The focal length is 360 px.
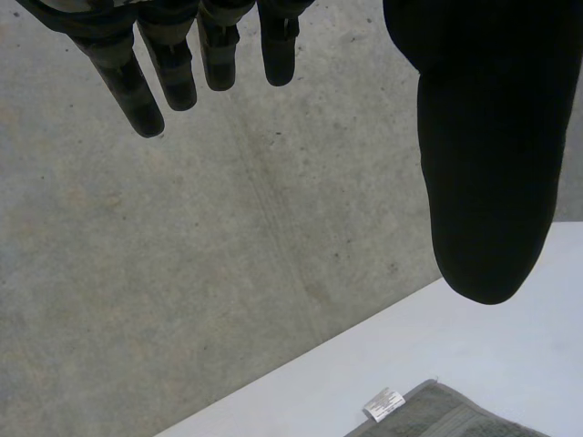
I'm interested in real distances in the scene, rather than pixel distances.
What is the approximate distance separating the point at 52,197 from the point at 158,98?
245 millimetres

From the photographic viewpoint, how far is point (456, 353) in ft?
1.703

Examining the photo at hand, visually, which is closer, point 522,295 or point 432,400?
point 432,400

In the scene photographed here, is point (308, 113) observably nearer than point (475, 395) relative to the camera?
No

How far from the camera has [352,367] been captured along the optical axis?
596 mm

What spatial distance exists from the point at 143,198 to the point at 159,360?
29.0 cm

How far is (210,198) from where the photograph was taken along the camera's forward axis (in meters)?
0.667

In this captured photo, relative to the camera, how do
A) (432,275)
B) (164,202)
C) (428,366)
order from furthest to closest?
(432,275) → (164,202) → (428,366)

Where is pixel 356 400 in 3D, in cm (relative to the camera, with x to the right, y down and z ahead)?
(9.1, 25.5, 50.6)

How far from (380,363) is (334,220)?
0.291 meters

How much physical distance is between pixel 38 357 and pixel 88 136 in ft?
1.230

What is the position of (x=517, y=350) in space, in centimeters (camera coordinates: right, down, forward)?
(30.1, 17.3, 47.3)

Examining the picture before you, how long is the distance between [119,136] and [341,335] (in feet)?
1.852

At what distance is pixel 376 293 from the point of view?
768mm

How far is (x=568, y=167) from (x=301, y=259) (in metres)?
0.802

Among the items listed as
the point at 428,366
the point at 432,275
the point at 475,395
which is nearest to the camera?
the point at 475,395

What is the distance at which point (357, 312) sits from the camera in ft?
2.469

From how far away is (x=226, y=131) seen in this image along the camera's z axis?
67.8 cm

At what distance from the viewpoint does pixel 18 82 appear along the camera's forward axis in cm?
57.6

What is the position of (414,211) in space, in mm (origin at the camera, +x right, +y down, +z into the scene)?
(273, -22, 801)

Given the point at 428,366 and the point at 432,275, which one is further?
the point at 432,275

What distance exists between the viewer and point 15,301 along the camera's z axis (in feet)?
1.866

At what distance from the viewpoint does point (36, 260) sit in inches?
22.80
